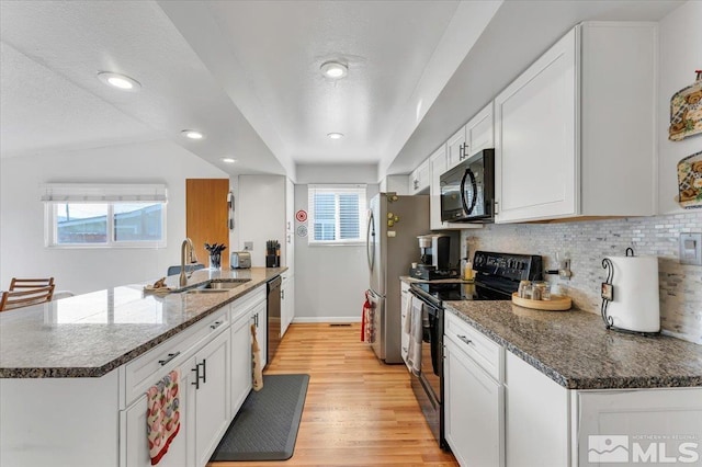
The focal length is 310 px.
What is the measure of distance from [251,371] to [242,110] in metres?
1.95

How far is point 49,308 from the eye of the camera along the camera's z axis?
1.60 m

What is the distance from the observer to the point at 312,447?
6.32 ft

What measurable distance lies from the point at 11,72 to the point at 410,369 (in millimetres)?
4084

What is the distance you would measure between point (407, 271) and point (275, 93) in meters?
2.04

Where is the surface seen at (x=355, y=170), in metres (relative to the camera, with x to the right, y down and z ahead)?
(0.08, -0.98, 4.84)

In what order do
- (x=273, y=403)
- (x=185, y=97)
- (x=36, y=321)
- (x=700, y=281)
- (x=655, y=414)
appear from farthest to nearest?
(x=273, y=403)
(x=185, y=97)
(x=36, y=321)
(x=700, y=281)
(x=655, y=414)

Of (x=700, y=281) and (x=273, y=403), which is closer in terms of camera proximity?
(x=700, y=281)

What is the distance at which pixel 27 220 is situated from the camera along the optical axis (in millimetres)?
4730

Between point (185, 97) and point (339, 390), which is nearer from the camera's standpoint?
point (185, 97)

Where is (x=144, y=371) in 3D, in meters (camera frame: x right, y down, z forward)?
(-0.74, 0.49, 1.11)

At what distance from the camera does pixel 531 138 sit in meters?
1.49

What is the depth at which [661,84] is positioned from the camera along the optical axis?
1195mm

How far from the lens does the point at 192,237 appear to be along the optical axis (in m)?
4.76

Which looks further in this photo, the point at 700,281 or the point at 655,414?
the point at 700,281

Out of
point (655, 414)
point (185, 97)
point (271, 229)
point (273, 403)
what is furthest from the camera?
point (271, 229)

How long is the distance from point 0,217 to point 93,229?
1.32 m

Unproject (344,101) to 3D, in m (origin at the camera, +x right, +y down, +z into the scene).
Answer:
(-0.05, -1.10, 2.60)

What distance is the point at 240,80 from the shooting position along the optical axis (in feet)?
6.61

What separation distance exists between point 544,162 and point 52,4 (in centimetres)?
205

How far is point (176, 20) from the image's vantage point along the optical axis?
1247mm

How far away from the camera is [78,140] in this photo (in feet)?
14.4

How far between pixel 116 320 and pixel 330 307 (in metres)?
3.58
